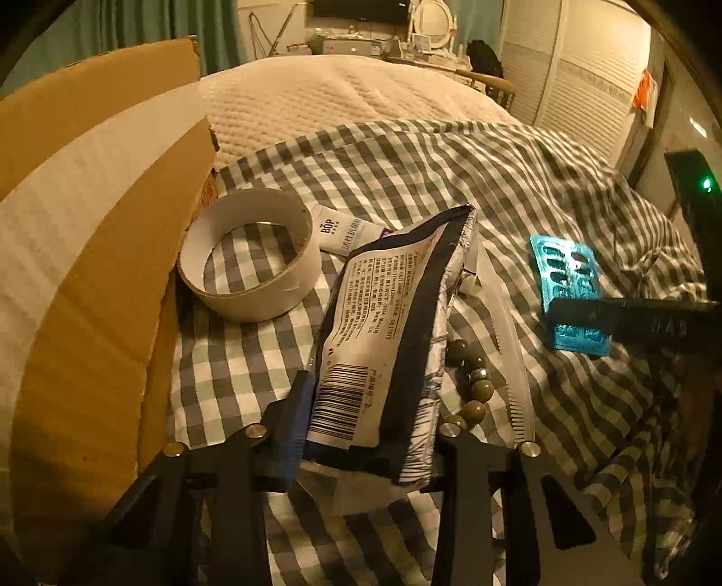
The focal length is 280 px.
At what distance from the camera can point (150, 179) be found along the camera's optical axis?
8.8cm

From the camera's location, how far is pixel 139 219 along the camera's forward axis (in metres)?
0.083

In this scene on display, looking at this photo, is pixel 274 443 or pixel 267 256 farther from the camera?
pixel 267 256

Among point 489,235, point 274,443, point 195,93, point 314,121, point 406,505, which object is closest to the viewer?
point 274,443

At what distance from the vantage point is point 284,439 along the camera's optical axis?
7.5cm

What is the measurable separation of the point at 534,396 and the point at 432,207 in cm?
15.5

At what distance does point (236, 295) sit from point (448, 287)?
0.313 ft

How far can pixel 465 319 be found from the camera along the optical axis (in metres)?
0.156

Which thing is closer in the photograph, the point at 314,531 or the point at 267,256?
the point at 314,531

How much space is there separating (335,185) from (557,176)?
0.236 m

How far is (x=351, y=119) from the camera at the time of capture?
9.41 inches

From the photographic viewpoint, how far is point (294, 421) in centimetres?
8.3

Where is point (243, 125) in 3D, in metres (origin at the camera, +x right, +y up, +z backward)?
(-0.108, 0.187, -0.224)

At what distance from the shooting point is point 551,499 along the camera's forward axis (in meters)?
0.047

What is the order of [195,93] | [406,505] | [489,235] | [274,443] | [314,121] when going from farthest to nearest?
[314,121] → [489,235] → [195,93] → [406,505] → [274,443]

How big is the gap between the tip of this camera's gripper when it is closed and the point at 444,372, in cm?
5.0

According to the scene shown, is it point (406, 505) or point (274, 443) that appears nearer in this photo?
point (274, 443)

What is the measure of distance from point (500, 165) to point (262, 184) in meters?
0.211

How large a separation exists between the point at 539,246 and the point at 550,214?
0.048 meters

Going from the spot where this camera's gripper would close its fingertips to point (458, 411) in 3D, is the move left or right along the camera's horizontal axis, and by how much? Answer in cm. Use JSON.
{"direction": "right", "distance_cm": 5.3}

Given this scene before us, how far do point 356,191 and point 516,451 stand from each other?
0.197 meters

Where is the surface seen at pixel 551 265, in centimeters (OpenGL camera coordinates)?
(15.6, 3.4, -17.5)

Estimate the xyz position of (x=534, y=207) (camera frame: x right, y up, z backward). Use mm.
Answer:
(161, 90, -194)

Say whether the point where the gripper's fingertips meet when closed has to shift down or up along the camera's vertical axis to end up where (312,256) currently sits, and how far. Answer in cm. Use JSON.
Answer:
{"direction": "up", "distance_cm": 6.3}

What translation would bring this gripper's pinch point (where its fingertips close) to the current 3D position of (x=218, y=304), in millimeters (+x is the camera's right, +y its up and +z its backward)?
(-66, 37, 0)

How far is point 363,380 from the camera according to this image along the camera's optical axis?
0.305ft

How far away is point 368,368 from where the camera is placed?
3.72 inches
